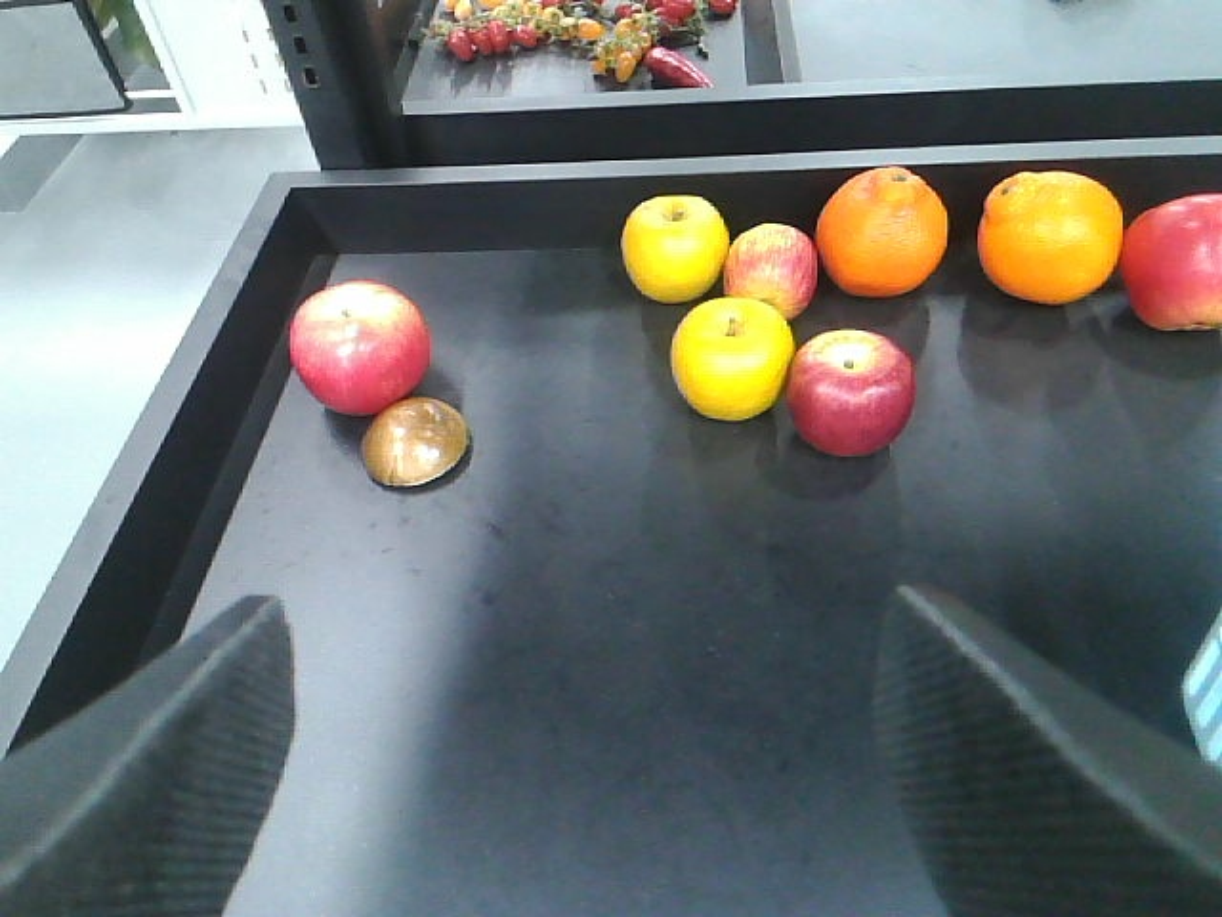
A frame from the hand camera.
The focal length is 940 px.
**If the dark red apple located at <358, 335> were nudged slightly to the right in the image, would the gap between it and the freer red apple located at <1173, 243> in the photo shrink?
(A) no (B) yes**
(B)

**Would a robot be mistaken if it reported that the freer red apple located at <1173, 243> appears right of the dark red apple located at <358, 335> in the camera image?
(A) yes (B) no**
(B)

